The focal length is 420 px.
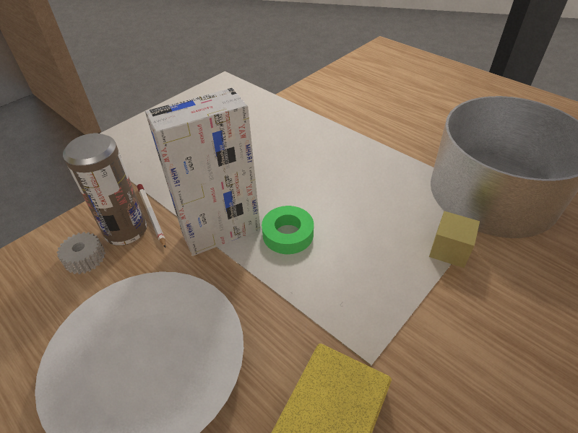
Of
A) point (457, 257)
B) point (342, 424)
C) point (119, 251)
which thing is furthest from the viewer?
point (119, 251)

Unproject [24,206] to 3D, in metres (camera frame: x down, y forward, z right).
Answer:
(-0.046, 1.856, -1.164)

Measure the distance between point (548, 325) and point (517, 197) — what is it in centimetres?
13.7

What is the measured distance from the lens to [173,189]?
1.392ft

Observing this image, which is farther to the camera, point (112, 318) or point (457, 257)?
point (457, 257)

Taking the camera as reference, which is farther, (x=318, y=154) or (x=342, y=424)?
(x=318, y=154)

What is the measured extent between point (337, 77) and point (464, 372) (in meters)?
0.58

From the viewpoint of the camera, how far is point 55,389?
14.97 inches

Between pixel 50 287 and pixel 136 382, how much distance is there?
0.17 meters

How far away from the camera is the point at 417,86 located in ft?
2.52

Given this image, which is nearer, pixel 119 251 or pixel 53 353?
pixel 53 353

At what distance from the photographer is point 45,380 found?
0.38m

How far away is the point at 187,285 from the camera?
1.486 ft

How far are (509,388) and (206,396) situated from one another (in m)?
0.28

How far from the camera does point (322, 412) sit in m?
0.35

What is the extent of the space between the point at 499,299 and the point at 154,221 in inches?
16.32

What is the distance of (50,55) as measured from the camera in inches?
74.70

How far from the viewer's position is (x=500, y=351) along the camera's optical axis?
41.4 centimetres

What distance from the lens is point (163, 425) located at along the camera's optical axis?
364 millimetres

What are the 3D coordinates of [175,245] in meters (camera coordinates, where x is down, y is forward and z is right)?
(0.035, 0.518, -0.139)

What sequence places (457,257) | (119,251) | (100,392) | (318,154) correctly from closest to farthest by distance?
(100,392), (457,257), (119,251), (318,154)

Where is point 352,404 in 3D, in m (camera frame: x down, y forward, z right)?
(0.159, 0.355, 0.054)

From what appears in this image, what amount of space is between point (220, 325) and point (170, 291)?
0.234ft
